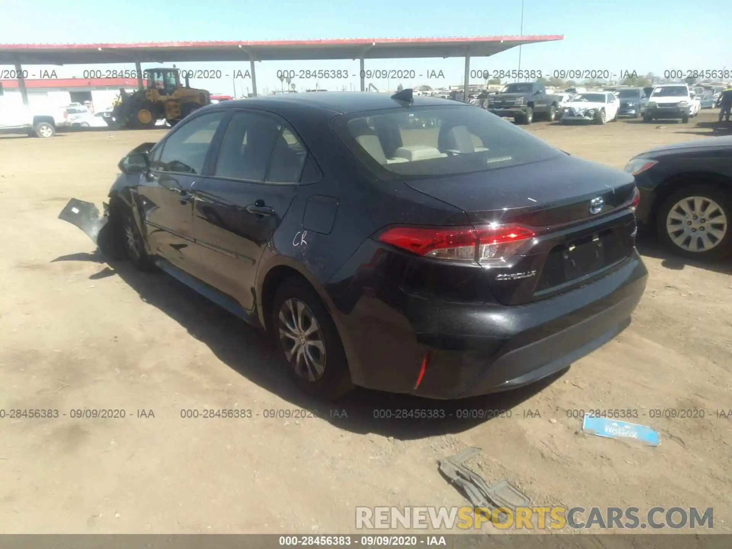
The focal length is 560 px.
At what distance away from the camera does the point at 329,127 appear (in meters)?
3.12

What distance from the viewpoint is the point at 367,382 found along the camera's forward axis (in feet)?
9.29

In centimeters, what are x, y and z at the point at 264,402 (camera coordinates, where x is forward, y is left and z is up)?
(333, 60, -76)

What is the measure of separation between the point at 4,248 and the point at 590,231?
6645mm

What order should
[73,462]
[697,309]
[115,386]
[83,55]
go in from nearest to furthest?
[73,462]
[115,386]
[697,309]
[83,55]

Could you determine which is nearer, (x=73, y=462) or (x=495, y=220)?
(x=495, y=220)

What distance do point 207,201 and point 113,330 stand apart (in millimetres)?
1401

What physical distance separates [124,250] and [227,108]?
2675 millimetres

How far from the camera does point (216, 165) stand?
3852mm

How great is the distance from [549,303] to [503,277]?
1.08 ft

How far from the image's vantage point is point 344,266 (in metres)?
2.73

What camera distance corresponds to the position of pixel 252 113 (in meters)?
3.68

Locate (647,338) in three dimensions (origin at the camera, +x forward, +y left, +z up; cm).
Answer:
(393, -197, -45)

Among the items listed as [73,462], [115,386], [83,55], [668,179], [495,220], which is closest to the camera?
[495,220]

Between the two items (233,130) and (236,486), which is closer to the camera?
(236,486)

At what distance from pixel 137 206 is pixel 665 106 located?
1082 inches

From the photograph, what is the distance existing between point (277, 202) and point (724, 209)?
13.5 feet

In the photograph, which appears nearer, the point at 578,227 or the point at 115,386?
the point at 578,227

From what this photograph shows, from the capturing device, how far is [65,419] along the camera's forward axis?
323 centimetres

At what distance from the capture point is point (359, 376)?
2.85m

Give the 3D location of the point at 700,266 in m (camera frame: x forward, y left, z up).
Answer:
(5.20, -3.10, 0.07)

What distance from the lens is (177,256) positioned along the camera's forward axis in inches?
178

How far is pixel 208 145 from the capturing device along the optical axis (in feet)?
13.2
